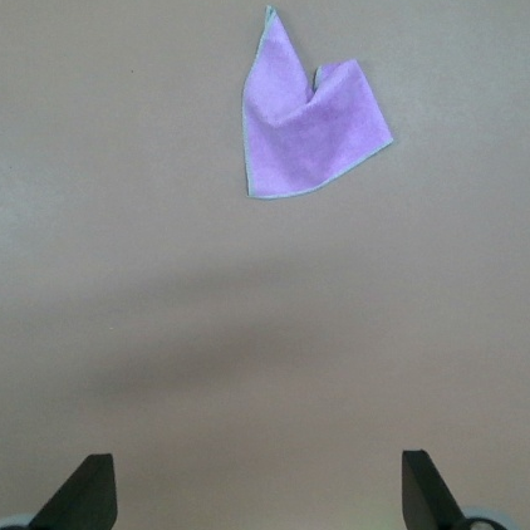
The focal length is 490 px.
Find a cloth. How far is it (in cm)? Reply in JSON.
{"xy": [307, 132], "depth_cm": 57.8}
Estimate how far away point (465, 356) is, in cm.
63.2
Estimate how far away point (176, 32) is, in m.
0.559
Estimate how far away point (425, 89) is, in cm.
57.1
